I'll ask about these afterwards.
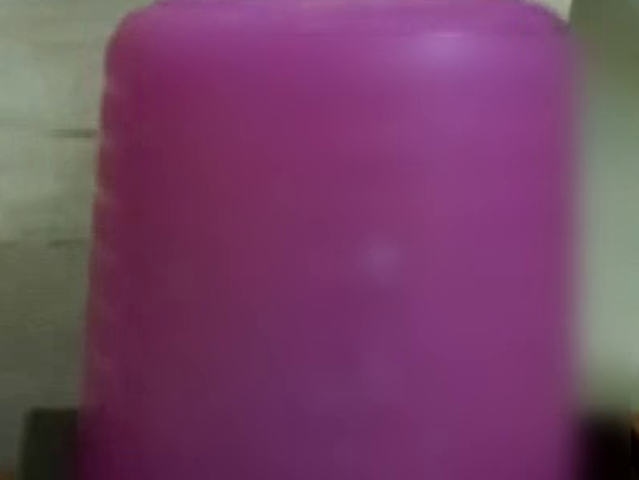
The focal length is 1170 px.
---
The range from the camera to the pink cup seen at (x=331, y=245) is 13.1 centimeters.
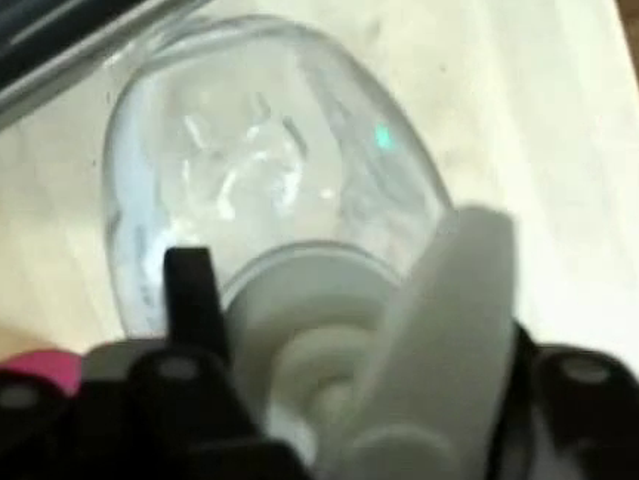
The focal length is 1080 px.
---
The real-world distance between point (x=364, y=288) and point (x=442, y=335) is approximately 3.1 centimeters.
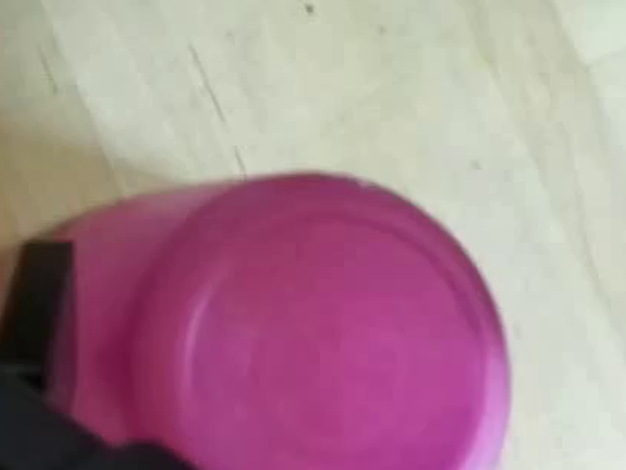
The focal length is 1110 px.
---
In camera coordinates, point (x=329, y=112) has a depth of 25.2 centimeters.
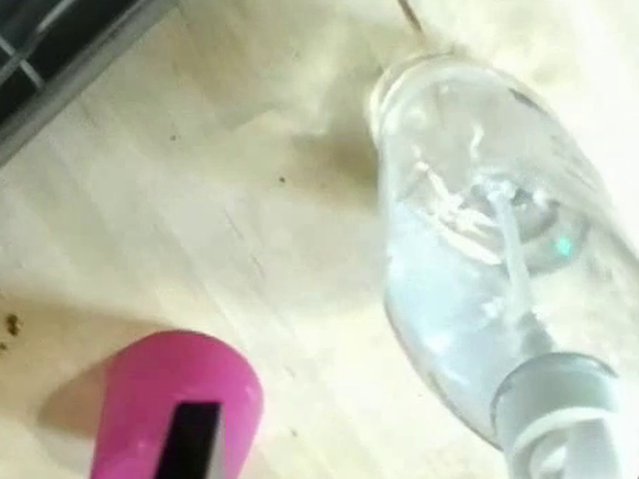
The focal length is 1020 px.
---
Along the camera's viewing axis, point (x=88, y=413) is 49.5 centimeters out.
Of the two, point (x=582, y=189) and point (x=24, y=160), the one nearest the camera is point (x=582, y=189).
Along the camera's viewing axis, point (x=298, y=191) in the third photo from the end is 20.7 centimeters out.
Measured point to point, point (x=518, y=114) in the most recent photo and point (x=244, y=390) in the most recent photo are 18.5 centimeters apart.
